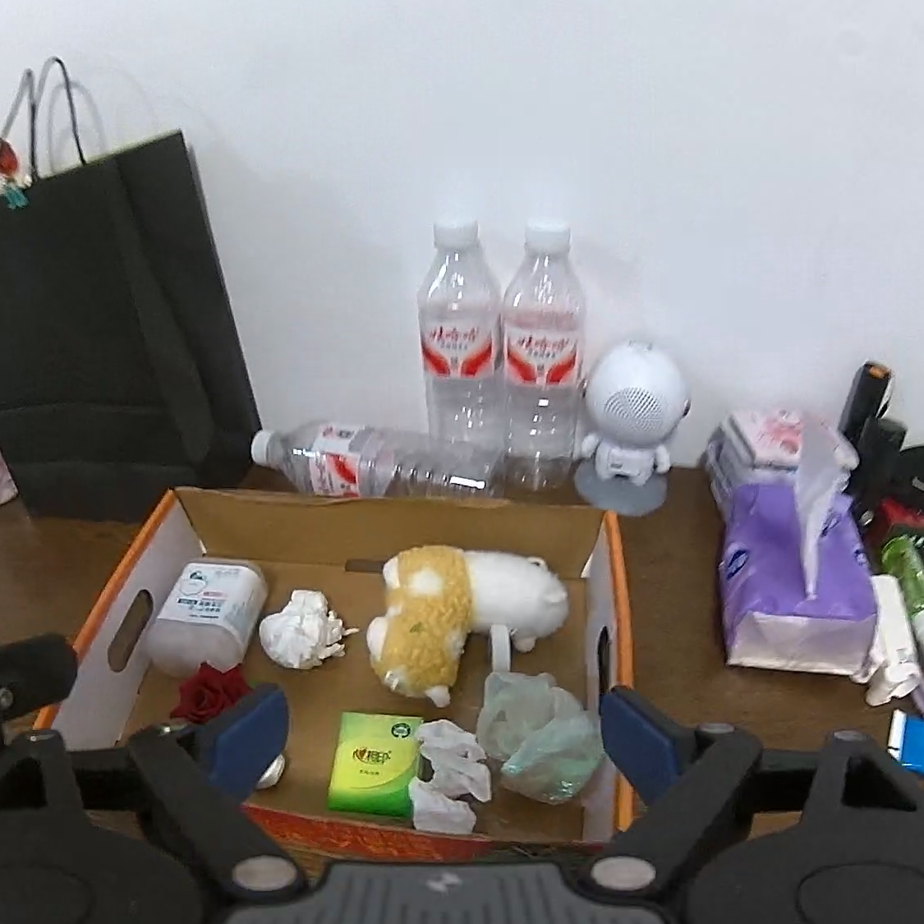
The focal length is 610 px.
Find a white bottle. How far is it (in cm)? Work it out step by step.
Location: (461, 293)
Edges: (421, 336), (499, 333)
Apparent span = sqrt((499 - 421)**2 + (336 - 333)**2) = 78 px
True span ~ 5.9 cm
Depth = focal length * true span / apparent span = 610 * 5.9 / 78 = 46.1 cm
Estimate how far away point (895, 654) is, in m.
0.340
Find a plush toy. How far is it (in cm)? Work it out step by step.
Location: (443, 594)
Edges: (371, 663), (530, 558)
Apparent span = sqrt((530 - 371)**2 + (663 - 558)**2) = 191 px
True span ~ 12.4 cm
Depth = focal length * true span / apparent span = 610 * 12.4 / 191 = 39.6 cm
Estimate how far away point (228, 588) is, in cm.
40.0
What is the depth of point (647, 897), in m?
0.053
